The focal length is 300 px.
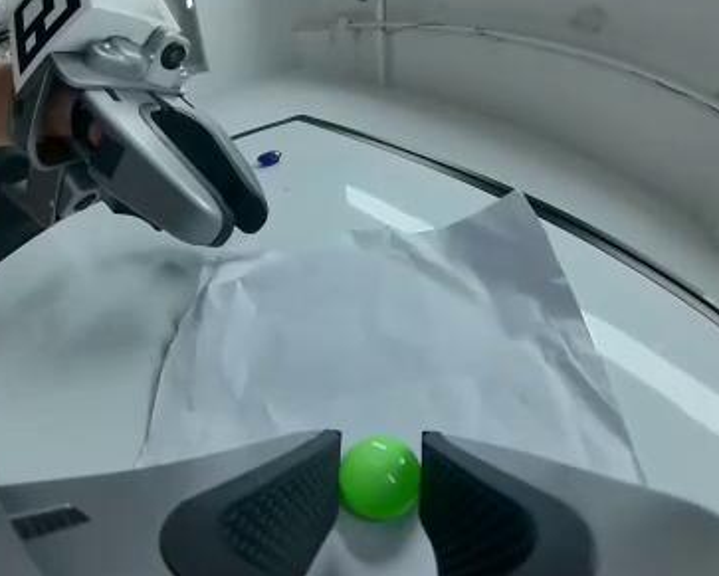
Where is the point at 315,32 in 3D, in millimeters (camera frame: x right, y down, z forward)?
(-451, -2381, 2297)

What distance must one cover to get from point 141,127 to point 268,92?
2733 millimetres

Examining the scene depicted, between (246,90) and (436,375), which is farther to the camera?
(246,90)

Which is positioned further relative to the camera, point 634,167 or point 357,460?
point 634,167

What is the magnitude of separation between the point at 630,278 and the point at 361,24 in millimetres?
2551

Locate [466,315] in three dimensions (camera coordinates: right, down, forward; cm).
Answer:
(5.6, 1.5, 15.0)

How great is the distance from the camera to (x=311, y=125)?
1.425ft

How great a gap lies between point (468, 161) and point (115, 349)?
130.2 centimetres

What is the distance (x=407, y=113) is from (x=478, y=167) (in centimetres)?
73.1

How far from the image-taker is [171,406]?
0.426ft

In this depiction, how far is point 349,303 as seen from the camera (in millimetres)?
165

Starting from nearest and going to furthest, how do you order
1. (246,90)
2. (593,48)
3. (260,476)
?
(260,476) < (593,48) < (246,90)

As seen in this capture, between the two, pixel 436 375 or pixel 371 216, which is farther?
pixel 371 216

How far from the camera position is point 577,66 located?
0.95 metres

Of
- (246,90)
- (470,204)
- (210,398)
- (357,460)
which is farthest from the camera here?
(246,90)

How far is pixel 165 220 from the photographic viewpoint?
137 millimetres

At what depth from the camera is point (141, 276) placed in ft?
0.69

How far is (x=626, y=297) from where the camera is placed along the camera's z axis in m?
0.14

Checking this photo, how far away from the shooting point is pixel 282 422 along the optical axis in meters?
0.12

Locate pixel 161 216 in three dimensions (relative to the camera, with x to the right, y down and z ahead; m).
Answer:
(-0.100, -0.036, 0.136)

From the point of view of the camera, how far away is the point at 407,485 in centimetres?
10.2

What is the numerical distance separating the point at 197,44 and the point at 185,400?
362.8cm

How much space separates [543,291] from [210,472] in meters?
0.17
